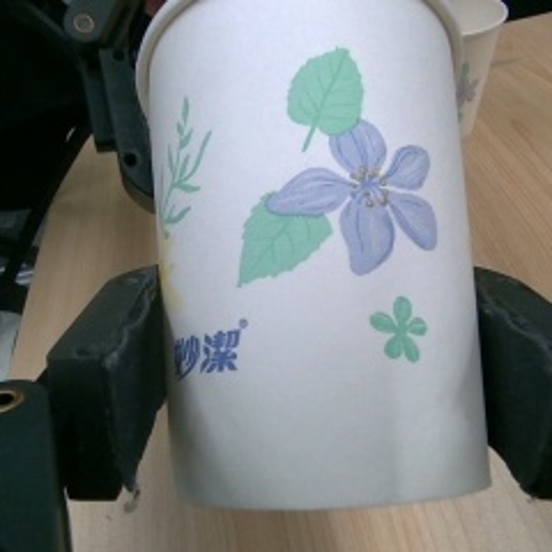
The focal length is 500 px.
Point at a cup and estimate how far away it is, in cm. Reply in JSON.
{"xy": [311, 265], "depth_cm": 7.4}
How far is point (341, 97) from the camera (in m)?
0.077
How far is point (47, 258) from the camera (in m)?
0.342
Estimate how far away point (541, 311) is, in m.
0.078
